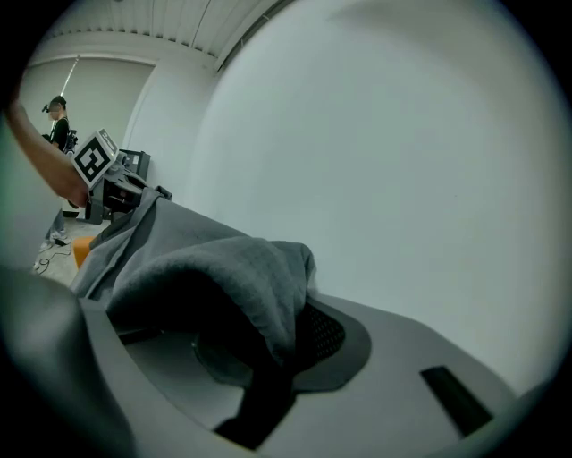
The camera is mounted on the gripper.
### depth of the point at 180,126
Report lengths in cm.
about 133.2 centimetres

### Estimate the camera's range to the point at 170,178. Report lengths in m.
about 1.500 metres

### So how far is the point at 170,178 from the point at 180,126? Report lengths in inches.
about 29.8 inches

